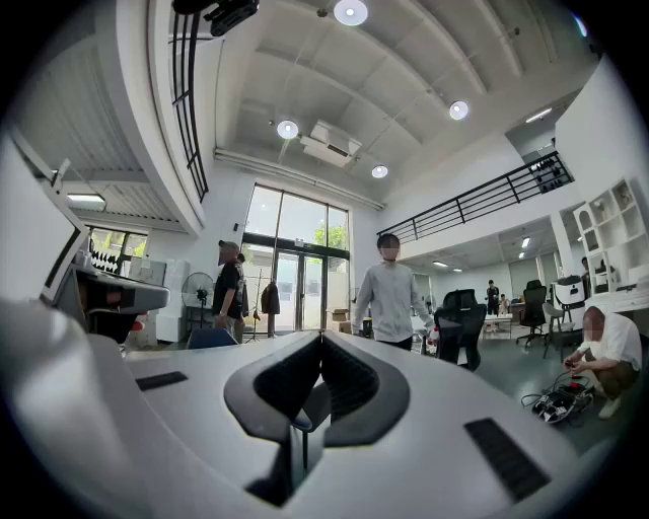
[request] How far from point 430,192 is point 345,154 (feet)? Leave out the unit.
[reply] 10.4
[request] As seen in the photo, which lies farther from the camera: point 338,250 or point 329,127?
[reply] point 338,250
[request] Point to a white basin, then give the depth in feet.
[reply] No white basin visible.
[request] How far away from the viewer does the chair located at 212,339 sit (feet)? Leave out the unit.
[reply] 3.4
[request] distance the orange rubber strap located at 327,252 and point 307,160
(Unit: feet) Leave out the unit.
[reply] Can't see any orange rubber strap.
